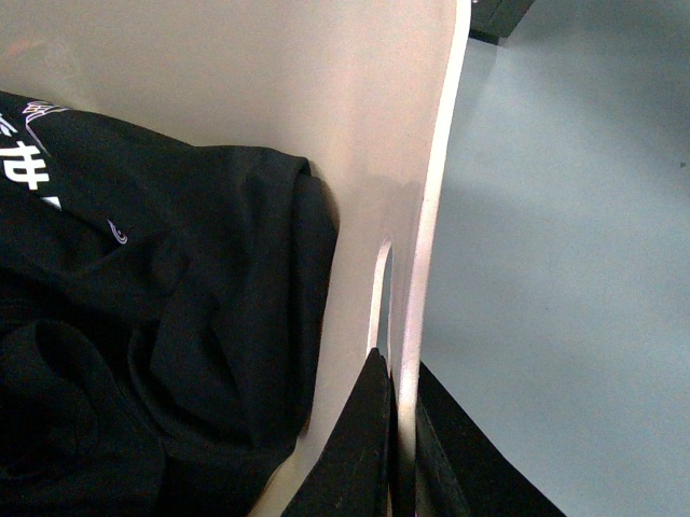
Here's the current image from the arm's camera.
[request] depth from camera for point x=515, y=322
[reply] 44.8 centimeters from the camera.
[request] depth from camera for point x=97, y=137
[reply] 21.4 centimeters from the camera.
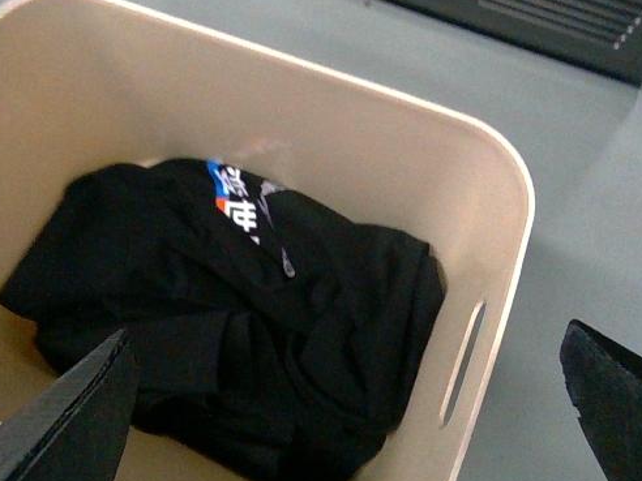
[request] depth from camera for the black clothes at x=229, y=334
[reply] 39.0 centimeters from the camera.
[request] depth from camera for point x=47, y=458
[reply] 7.0 centimeters from the camera.
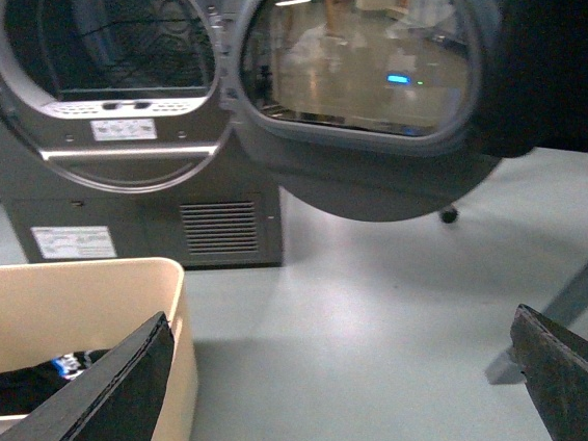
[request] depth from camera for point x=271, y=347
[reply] 79.3 centimeters from the camera.
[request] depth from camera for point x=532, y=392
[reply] 8.9 centimeters from the camera.
